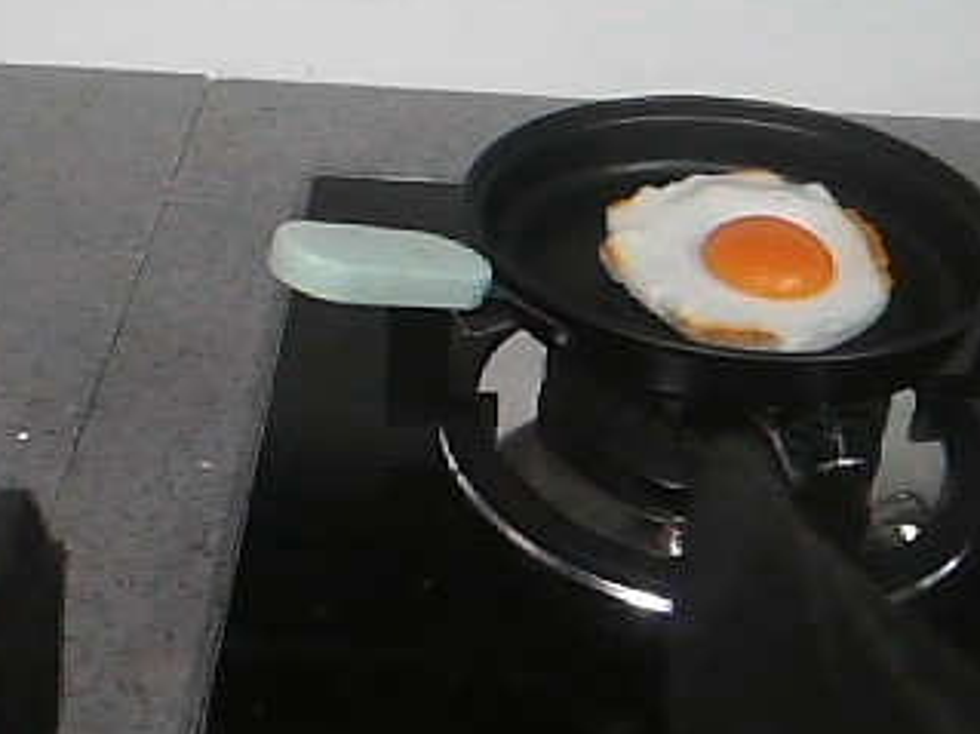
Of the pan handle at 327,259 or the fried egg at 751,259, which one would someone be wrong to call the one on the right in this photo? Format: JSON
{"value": "the pan handle"}

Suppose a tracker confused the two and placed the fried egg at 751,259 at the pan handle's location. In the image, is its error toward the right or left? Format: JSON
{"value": "left"}

